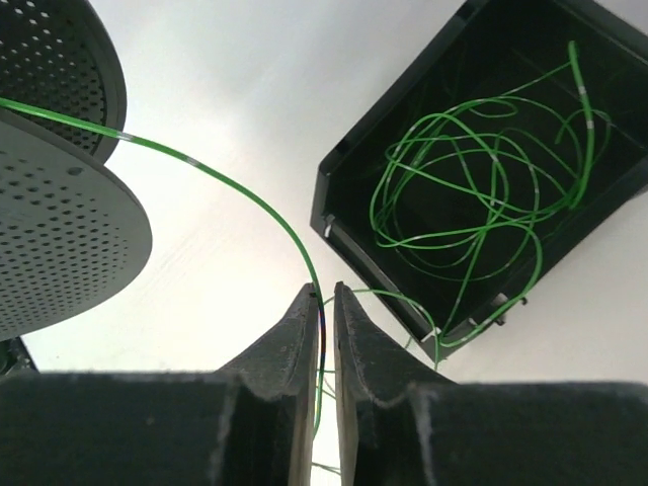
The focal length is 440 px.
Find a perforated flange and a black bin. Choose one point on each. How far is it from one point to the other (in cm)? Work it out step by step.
Perforated flange: at (24, 232), depth ≈ 12.0 cm
Black bin: at (507, 43), depth ≈ 25.3 cm
Offset in the image plane ≈ 22.0 cm
Depth offset = 25.3 − 12.0 = 13.3 cm
Distance = √(offset in the image plane² + depth offset²) = √(22.0² + 13.3²) = 25.7 cm
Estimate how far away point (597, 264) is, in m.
0.255
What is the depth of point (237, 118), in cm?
35.5
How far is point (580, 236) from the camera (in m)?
0.190
